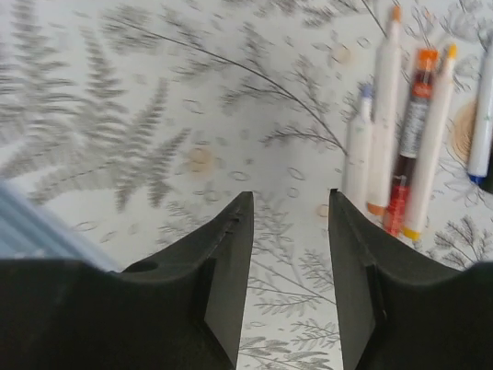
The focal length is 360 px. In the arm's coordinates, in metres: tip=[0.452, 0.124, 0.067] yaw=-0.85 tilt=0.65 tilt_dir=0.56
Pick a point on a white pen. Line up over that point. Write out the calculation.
White pen: at (481, 144)
Going straight down, the gripper lands at: (280, 165)
Offset right in the picture ~ 0.114 m
Offset up in the picture ~ 0.012 m
Picture right, in the arm's axes = (cos(yaw), sin(yaw)) = (cos(-0.85), sin(-0.85)) = (0.660, -0.751)
Picture up, in the arm's axes = (-sin(yaw), cos(yaw)) = (0.751, 0.660)
Move = offset right * picture right + offset up * picture up = 0.114 * (0.660, -0.751) + 0.012 * (0.751, 0.660) = (0.084, -0.078) m
Goal = tip + move = (0.452, 0.124) + (0.084, -0.078) = (0.536, 0.046) m
Length of the move = sqrt(0.084**2 + (-0.078)**2) = 0.115 m
Lined up before the move (within 0.02 m)? 0.115 >= 0.02, so no
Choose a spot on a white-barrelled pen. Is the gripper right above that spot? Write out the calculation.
White-barrelled pen: at (432, 140)
Going straight down, the gripper lands at: (280, 165)
Offset right in the picture ~ 0.085 m
Offset up in the picture ~ 0.015 m
Picture right, in the arm's axes = (cos(yaw), sin(yaw)) = (cos(-0.85), sin(-0.85)) = (0.660, -0.751)
Picture up, in the arm's axes = (-sin(yaw), cos(yaw)) = (0.751, 0.660)
Move = offset right * picture right + offset up * picture up = 0.085 * (0.660, -0.751) + 0.015 * (0.751, 0.660) = (0.067, -0.054) m
Goal = tip + move = (0.452, 0.124) + (0.067, -0.054) = (0.519, 0.070) m
Length of the move = sqrt(0.067**2 + (-0.054)**2) = 0.086 m
Lined up (within 0.02 m)? 0.086 >= 0.02, so no
